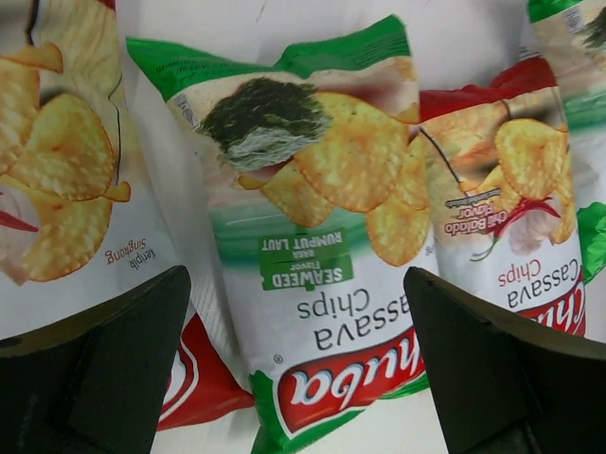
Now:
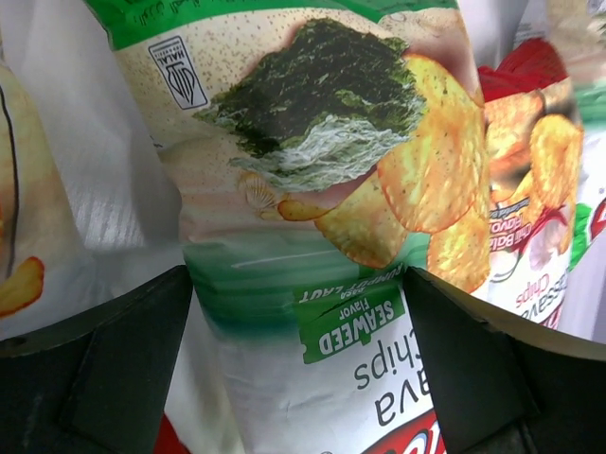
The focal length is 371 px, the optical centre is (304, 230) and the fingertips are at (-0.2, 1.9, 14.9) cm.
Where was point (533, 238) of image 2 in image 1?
[511, 225]
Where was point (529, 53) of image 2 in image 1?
[519, 70]
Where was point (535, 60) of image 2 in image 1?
[523, 75]
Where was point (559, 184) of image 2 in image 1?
[538, 178]
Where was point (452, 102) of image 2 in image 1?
[361, 120]
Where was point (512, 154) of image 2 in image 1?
[476, 152]
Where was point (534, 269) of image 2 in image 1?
[517, 252]
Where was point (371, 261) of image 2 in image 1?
[303, 221]
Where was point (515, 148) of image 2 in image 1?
[479, 147]
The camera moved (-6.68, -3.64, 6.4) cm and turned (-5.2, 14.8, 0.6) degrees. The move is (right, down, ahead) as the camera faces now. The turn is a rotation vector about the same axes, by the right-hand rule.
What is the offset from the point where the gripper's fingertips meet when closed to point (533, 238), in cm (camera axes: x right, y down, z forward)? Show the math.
In image 1: (511, 225)
Lens distortion: small
Without the rotation = (511, 225) rotated by (5.2, -14.8, -0.6) degrees = (399, 192)
Disparity in x = 399 - 533 = -134 px
Pixels from centre = 399 - 304 = 95 px
Depth = (focal length * move right - pixels from centre * move ahead) / disparity = (371 * (-6.68) - 95 * 6.4) / (-134) = (-2478.28 - 608) / (-134) = -3086.28 / (-134) = 23.0 cm
Right of the camera: about 14.4 cm
Down from the camera: about 0.5 cm
From the fingertips = (right, down, depth) - fingertips = (14.4, 0.5, 23.0) - (-0.2, 1.9, 14.9) = (14.6, -1.4, 8.1) cm
Would the fingertips close on that exact spot? no
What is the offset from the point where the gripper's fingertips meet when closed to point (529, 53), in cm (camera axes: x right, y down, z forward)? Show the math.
In image 1: (519, 70)
Lens distortion: small
Without the rotation = (519, 70) rotated by (5.2, -14.8, -0.6) degrees = (410, 46)
Disparity in x = 410 - 529 = -119 px
Pixels from centre = 410 - 304 = 106 px
Depth = (focal length * move right - pixels from centre * move ahead) / disparity = (371 * (-6.68) - 106 * 6.4) / (-119) = (-2478.28 - 678.4) / (-119) = -3156.68 / (-119) = 26.5 cm
Right of the camera: about 16.3 cm
Down from the camera: about -12.9 cm
From the fingertips = (right, down, depth) - fingertips = (16.3, -12.9, 26.5) - (-0.2, 1.9, 14.9) = (16.5, -14.8, 11.6) cm
Would the fingertips close on that exact spot? no
